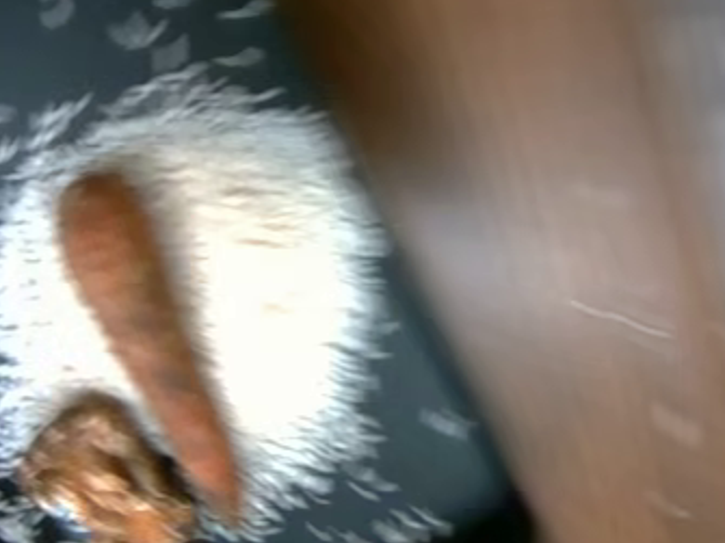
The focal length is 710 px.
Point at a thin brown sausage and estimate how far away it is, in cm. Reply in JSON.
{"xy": [113, 258], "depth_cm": 20.7}
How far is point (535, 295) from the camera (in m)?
0.242
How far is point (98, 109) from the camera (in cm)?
19.7
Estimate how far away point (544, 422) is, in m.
0.263
